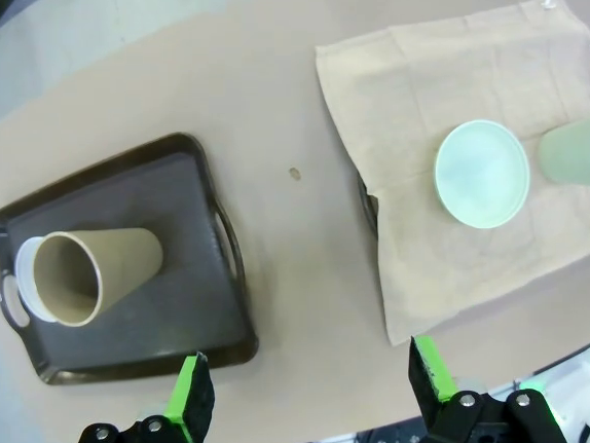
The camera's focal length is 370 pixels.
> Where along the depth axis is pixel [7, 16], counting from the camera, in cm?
Approximately 111.1 cm.
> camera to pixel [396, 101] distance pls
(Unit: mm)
Its depth is about 400 mm.
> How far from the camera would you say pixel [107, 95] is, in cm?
I'd say 40.8 cm.
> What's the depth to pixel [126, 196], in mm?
It's 419 mm away.
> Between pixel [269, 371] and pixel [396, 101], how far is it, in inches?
I'd say 14.3 in.
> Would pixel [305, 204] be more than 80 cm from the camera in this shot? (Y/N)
N.
